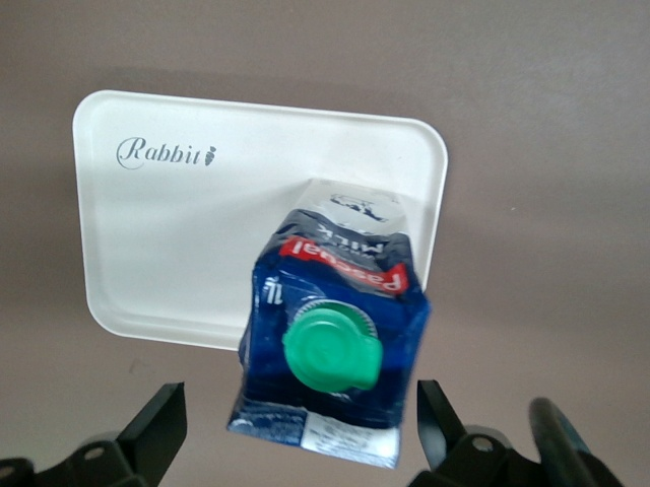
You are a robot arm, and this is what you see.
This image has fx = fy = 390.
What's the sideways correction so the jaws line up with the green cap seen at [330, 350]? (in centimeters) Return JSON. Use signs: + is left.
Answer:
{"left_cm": -1.2}
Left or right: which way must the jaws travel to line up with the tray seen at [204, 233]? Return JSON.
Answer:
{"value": "left"}
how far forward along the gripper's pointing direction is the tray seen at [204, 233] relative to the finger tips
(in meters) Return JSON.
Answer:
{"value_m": 0.193}
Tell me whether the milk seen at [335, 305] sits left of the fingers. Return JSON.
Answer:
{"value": false}
